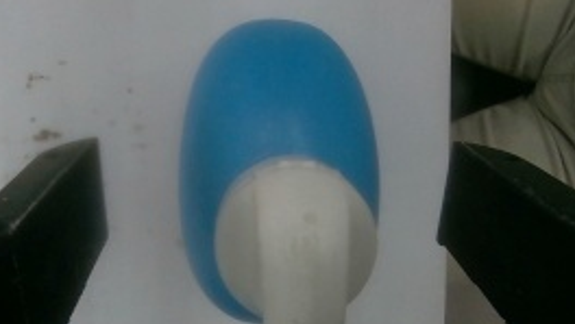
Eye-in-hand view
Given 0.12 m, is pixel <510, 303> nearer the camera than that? yes
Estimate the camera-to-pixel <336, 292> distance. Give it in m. 0.090 m
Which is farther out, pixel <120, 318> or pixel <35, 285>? pixel <120, 318>
